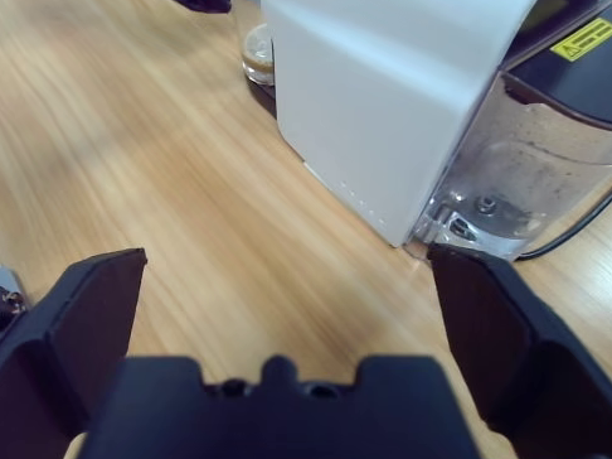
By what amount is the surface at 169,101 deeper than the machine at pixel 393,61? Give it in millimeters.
190 millimeters

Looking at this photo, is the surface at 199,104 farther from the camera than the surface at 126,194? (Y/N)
Y

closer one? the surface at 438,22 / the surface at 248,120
The surface at 438,22

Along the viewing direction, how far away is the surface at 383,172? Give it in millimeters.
279 millimeters

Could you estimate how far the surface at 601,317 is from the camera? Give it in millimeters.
298 millimeters

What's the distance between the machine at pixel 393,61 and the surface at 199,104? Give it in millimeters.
253 millimeters

